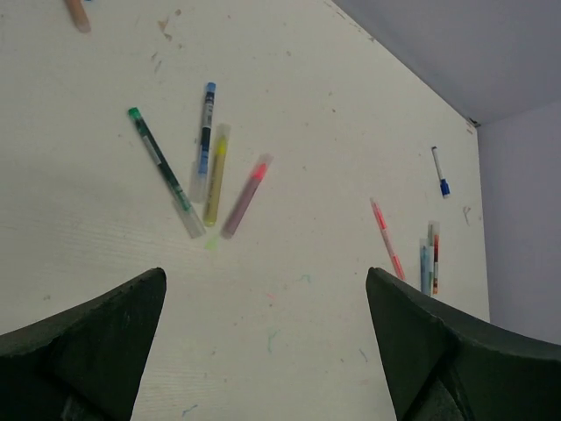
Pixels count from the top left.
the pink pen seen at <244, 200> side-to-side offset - 3.9cm left
